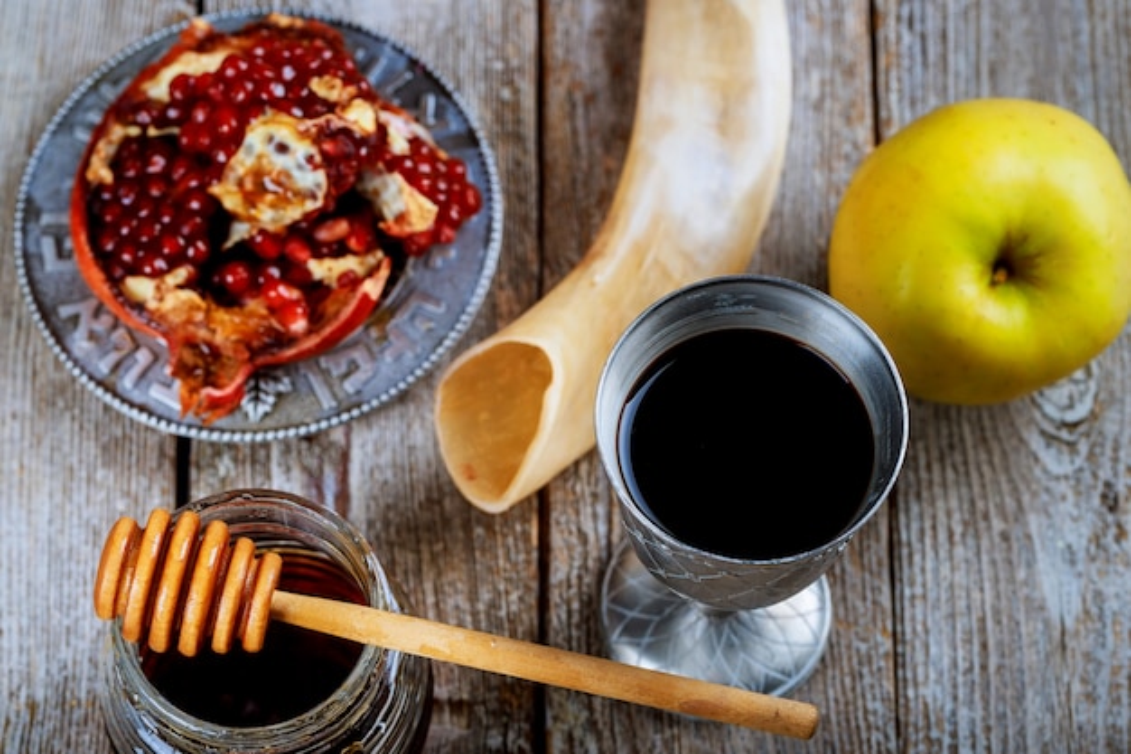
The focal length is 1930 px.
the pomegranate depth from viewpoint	0.492 m.
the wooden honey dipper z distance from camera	0.420 m.
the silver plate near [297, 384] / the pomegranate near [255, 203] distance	0.049 m.
